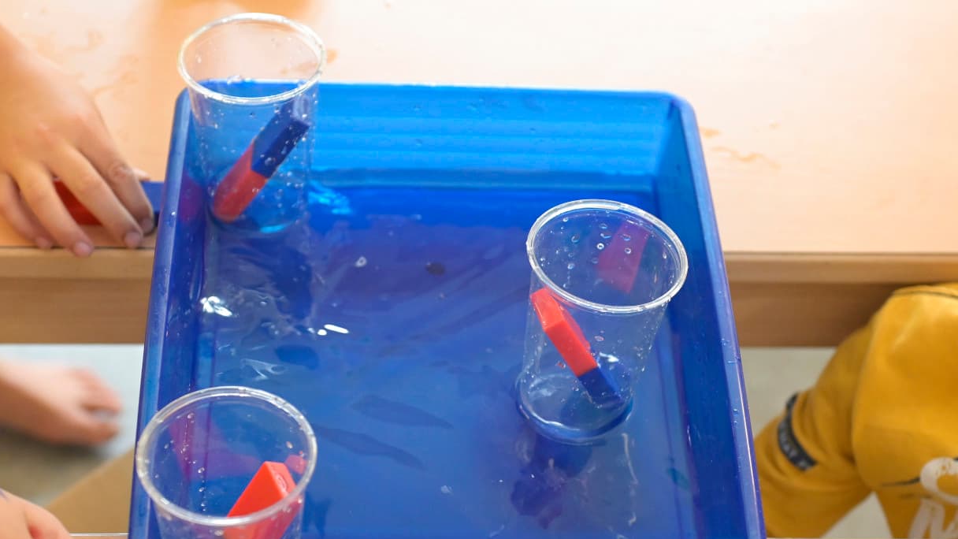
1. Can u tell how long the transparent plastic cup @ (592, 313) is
0.111 m
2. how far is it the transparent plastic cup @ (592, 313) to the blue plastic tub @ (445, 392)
0.082 m
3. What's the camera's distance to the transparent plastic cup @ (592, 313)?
0.675 m
